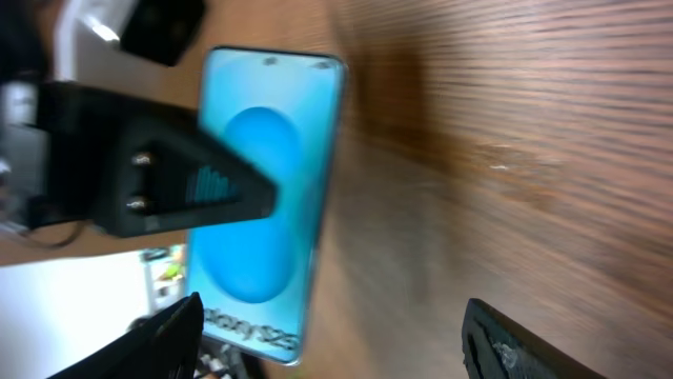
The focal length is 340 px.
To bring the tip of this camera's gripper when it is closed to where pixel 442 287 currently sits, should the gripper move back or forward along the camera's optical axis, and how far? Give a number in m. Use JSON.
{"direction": "forward", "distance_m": 0.053}

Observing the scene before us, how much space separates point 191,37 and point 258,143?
80 mm

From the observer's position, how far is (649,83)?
0.08 m

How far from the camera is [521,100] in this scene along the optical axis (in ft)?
0.36

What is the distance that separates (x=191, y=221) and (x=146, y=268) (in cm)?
253.0

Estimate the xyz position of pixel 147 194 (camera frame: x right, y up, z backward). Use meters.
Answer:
(-0.086, -0.003, -0.158)

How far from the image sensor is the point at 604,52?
0.09m

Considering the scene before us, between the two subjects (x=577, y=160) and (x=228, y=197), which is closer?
(x=577, y=160)

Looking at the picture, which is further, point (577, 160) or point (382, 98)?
point (382, 98)

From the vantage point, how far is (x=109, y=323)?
2.25 meters

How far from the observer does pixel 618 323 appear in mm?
90

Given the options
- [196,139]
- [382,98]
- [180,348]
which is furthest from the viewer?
[382,98]

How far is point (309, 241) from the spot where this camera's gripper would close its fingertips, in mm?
60

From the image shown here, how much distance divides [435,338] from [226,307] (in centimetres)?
10.1

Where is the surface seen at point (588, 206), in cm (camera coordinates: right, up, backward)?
(7.1, -0.5, -9.4)

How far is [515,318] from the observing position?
4.62 inches

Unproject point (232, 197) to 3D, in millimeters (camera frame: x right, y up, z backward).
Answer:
(-45, -4, -154)

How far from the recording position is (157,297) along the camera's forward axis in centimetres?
234.4

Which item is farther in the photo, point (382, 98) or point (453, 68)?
point (382, 98)

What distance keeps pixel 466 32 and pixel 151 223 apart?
15.4 centimetres

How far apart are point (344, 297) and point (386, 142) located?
11.4 centimetres

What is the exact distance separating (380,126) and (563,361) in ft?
0.44

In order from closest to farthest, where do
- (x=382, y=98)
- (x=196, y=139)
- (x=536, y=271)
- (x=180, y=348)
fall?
1. (x=180, y=348)
2. (x=536, y=271)
3. (x=196, y=139)
4. (x=382, y=98)

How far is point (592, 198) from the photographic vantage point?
3.66 inches

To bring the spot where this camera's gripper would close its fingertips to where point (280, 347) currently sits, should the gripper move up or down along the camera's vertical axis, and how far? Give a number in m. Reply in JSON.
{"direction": "down", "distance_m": 0.041}

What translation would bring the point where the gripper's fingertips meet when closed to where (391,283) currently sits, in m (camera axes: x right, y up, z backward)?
(0.031, -0.016, -0.086)

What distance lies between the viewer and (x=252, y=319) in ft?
0.54
